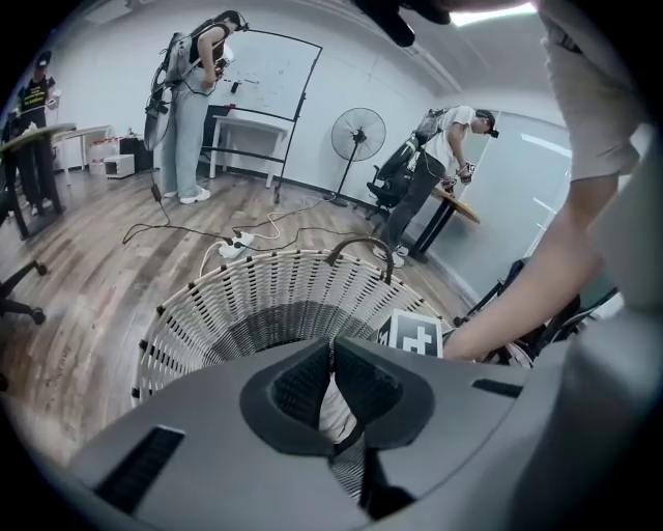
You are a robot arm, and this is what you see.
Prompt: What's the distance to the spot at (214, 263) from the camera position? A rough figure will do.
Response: 0.6 m

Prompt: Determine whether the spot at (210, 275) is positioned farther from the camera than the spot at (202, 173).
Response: no

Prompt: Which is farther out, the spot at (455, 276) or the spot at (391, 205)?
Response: the spot at (391, 205)

